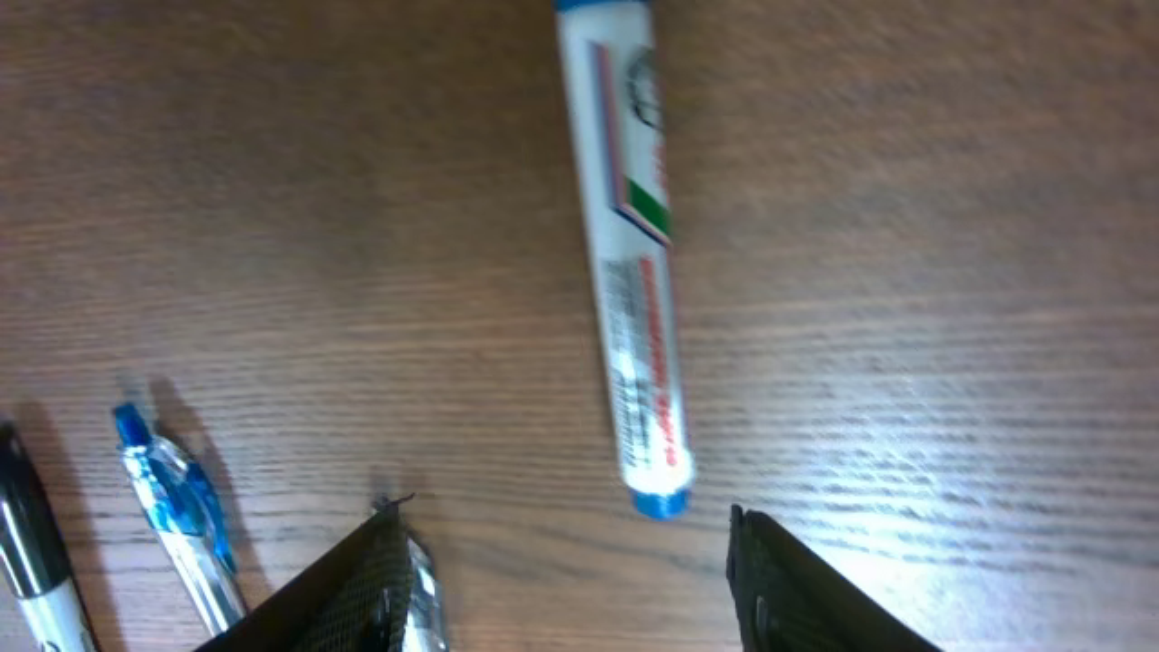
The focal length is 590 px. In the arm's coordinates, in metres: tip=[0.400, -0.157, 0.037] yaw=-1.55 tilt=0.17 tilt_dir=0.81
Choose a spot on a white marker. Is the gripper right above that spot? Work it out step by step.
White marker: pixel (605, 26)
Spot straight below the gripper: (598, 413)
Gap right in the image: about 0.002 m
Gap up in the image: about 0.079 m
Image right, in the arm's axes = (cos(yaw), sin(yaw)) = (cos(-1.55), sin(-1.55)) = (0.021, -1.000)
Image up, in the arm's axes = (-sin(yaw), cos(yaw)) = (1.000, 0.021)
Move = gap right * image right + gap up * image up = 0.002 * (0.021, -1.000) + 0.079 * (1.000, 0.021) = (0.079, 0.000) m
Target = tip + move = (0.400, -0.157) + (0.079, 0.000) = (0.479, -0.157) m
Distance to move = sqrt(0.079^2 + 0.000^2) = 0.079 m
Lined up (within 0.02 m)? 0.079 >= 0.02, so no
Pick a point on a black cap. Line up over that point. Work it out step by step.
Black cap: pixel (33, 553)
Spot straight below the gripper: (598, 413)
Gap right in the image: about -0.163 m
Gap up in the image: about -0.053 m
Image right, in the arm's axes = (cos(yaw), sin(yaw)) = (cos(-1.55), sin(-1.55)) = (0.021, -1.000)
Image up, in the arm's axes = (-sin(yaw), cos(yaw)) = (1.000, 0.021)
Move = gap right * image right + gap up * image up = -0.163 * (0.021, -1.000) + (-0.053) * (1.000, 0.021) = (-0.056, 0.162) m
Target = tip + move = (0.400, -0.157) + (-0.056, 0.162) = (0.344, 0.005) m
Distance to move = sqrt((-0.056)^2 + 0.162^2) = 0.171 m
Already lined up (within 0.02 m)? 0.171 >= 0.02, so no
